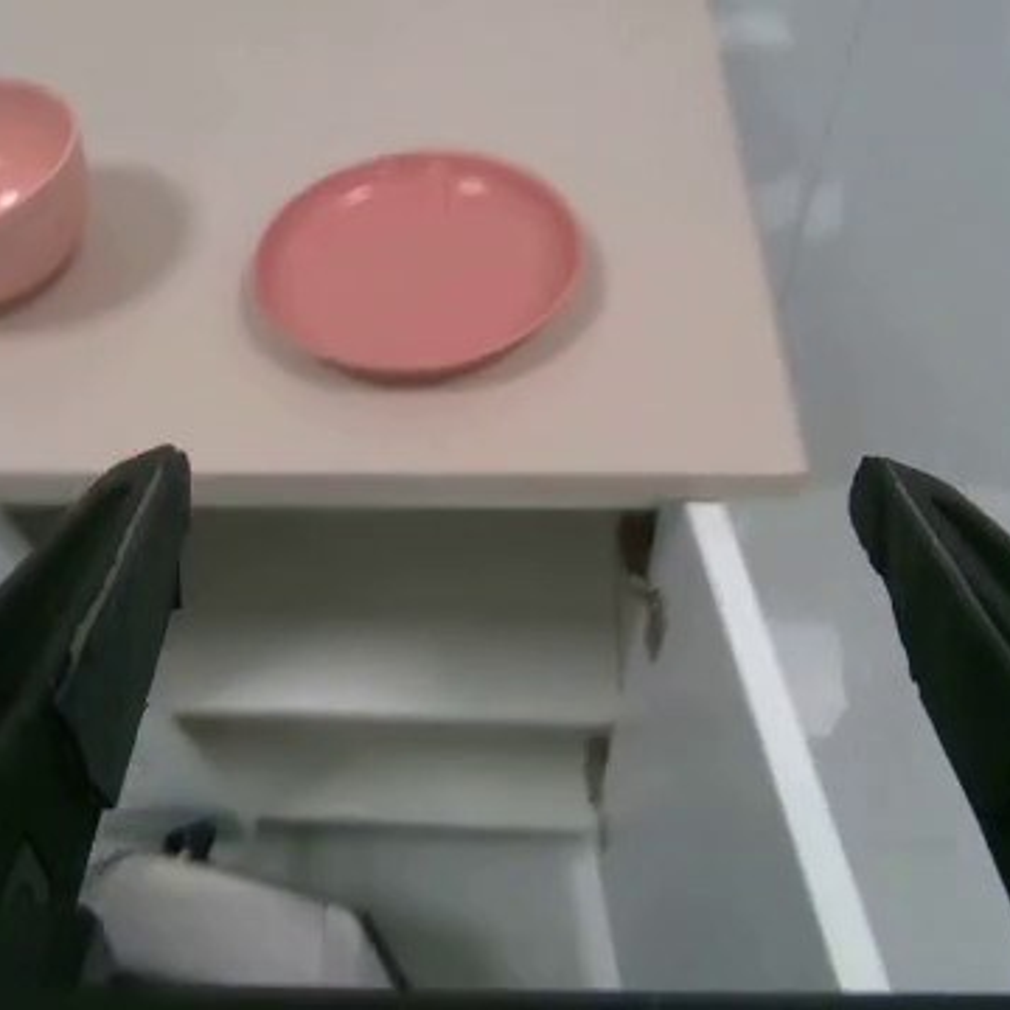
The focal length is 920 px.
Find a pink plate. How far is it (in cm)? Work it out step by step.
Position in the image: (422, 251)
Edges: (256, 263), (579, 263)
Apparent size = 579 − 256 = 323 px
Actual size ≈ 17.2 cm
Depth = focal length × actual size / apparent size = 920 × 17.2 / 323 = 49.0 cm
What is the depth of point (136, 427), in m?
0.453
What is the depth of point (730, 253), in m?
0.511
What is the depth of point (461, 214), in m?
0.532
